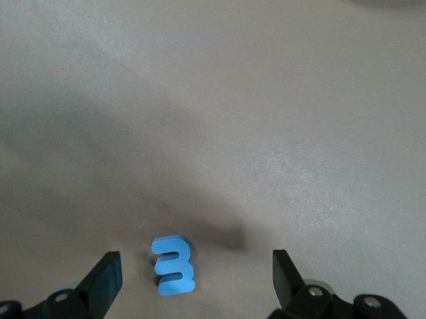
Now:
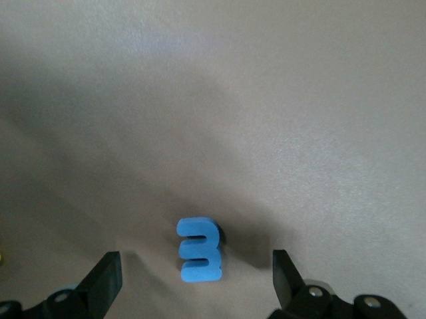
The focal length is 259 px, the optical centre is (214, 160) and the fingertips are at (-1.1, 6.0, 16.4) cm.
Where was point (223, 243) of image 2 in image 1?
[194, 256]
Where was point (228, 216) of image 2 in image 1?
[200, 228]
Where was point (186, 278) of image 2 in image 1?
[163, 292]
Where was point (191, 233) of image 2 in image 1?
[165, 250]
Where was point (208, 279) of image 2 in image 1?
[183, 291]
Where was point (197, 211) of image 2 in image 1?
[169, 228]
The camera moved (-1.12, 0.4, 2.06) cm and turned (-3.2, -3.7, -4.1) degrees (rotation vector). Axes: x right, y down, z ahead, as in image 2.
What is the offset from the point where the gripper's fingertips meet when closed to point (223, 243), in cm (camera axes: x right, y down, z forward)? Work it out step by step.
Same point in image 1: (194, 256)
Lens distortion: small
With the camera's turn undone = (194, 256) rotated by (3.2, 3.7, 4.1) degrees = (205, 239)
Parallax in x = 205 - 223 = -18 px
Pixels from centre = 205 - 214 = -9 px
Depth = (focal length * move right - pixels from centre * move ahead) / parallax = (259 * (-1.12) - (-9) * 2.06) / (-18) = (-290.08 - (-18.54)) / (-18) = -271.54 / (-18) = 15.1 cm
Right of the camera = (x - centre x) * depth / focal length = (223 - 214) * 15.1 / 259 = 0.5 cm
Down from the camera = (y - centre y) * depth / focal length = (243 - 160) * 15.1 / 259 = 4.8 cm
From the fingertips = (right, down, depth) - fingertips = (0.5, 4.8, 15.1) - (-1.1, 6.0, 16.4) = (1.6, -1.2, -1.3) cm
Between the fingers? maybe
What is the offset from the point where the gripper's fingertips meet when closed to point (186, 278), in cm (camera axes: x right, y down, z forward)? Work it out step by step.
Same point in image 1: (163, 292)
Lens distortion: small
With the camera's turn undone = (163, 292) rotated by (3.2, 3.7, 4.1) degrees = (173, 270)
Parallax in x = 173 - 186 = -13 px
Pixels from centre = 173 - 214 = -41 px
Depth = (focal length * move right - pixels from centre * move ahead) / parallax = (259 * (-1.12) - (-41) * 2.06) / (-13) = (-290.08 - (-84.46)) / (-13) = -205.62 / (-13) = 15.8 cm
Right of the camera = (x - centre x) * depth / focal length = (186 - 214) * 15.8 / 259 = -1.7 cm
Down from the camera = (y - centre y) * depth / focal length = (278 - 160) * 15.8 / 259 = 7.2 cm
From the fingertips = (right, down, depth) - fingertips = (-1.7, 7.2, 15.8) - (-1.1, 6.0, 16.4) = (-0.6, 1.2, -0.6) cm
Between the fingers? maybe
